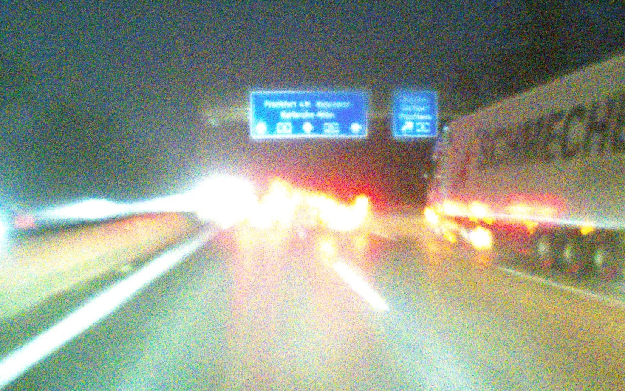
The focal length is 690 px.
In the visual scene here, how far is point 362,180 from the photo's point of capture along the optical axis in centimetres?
5439

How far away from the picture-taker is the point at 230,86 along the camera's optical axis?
53461 mm

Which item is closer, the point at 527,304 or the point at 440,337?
the point at 440,337

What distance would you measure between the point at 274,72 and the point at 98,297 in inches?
1763

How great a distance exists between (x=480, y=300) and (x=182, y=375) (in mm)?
5979

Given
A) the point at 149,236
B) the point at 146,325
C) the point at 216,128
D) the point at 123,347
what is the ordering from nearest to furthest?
the point at 123,347, the point at 146,325, the point at 149,236, the point at 216,128

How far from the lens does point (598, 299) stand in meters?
11.2

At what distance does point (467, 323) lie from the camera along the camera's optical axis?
8.70 meters

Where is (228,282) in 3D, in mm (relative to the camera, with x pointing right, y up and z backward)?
(-1470, -1445, -11937)

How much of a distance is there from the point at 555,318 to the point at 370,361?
3647 millimetres

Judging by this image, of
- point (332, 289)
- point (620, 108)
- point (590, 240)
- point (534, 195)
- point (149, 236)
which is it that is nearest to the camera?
point (332, 289)

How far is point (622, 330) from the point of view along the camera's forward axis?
27.3 feet

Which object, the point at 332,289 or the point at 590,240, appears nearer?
the point at 332,289

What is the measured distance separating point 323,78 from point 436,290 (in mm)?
43278

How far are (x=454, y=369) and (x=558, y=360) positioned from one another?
3.96 ft

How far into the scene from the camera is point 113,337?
734 cm

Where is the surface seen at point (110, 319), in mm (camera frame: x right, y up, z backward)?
(-2525, -1480, -8477)

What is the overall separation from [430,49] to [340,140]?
31.9 feet

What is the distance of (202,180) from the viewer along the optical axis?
53345 mm

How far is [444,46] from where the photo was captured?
176 feet

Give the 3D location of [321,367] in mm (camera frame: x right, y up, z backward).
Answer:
(81, -1488, -6225)

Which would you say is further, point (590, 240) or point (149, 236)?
point (149, 236)

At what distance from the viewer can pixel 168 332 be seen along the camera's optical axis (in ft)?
24.9
